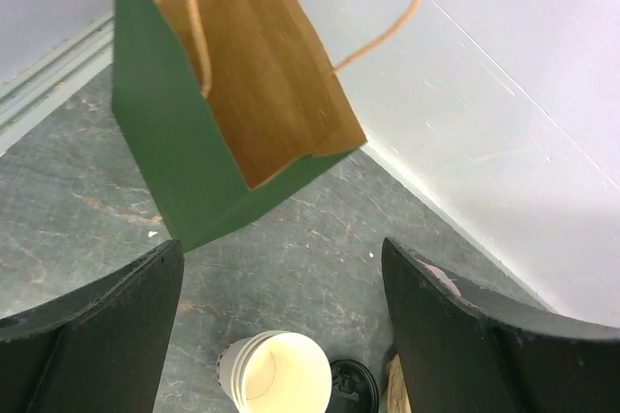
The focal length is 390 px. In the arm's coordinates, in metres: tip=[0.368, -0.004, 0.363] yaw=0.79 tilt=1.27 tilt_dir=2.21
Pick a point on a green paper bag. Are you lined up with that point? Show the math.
Green paper bag: at (210, 177)
Where the gripper would land, going straight down: (153, 310)
Error right in the image ≈ 0.003 m
Error up in the image ≈ 0.083 m
Image right, in the arm's axes = (cos(yaw), sin(yaw)) = (cos(0.79), sin(0.79)) = (0.704, 0.710)
Image up, in the arm's axes = (-sin(yaw), cos(yaw)) = (-0.710, 0.704)
Move = error right × image right + error up × image up = 0.003 × (0.704, 0.710) + 0.083 × (-0.710, 0.704) = (-0.057, 0.061) m
New position = tip + move = (0.368, -0.004) + (-0.057, 0.061) = (0.311, 0.057) m
Length of the move = √((-0.057)² + 0.061²) = 0.083 m
Lined up (within 0.02 m)? 0.083 ≥ 0.02, so no
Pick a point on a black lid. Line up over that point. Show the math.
Black lid: at (356, 394)
Where the gripper would land, going straight down: (153, 310)
Error right in the image ≈ 0.264 m
Error up in the image ≈ -0.103 m
Image right, in the arm's axes = (cos(yaw), sin(yaw)) = (cos(0.79), sin(0.79)) = (0.704, 0.710)
Image up, in the arm's axes = (-sin(yaw), cos(yaw)) = (-0.710, 0.704)
Move = error right × image right + error up × image up = 0.264 × (0.704, 0.710) + (-0.103) × (-0.710, 0.704) = (0.259, 0.115) m
New position = tip + move = (0.368, -0.004) + (0.259, 0.115) = (0.627, 0.111) m
Length of the move = √(0.259² + 0.115²) = 0.283 m
Lined up before moving (within 0.02 m)? 0.283 ≥ 0.02, so no
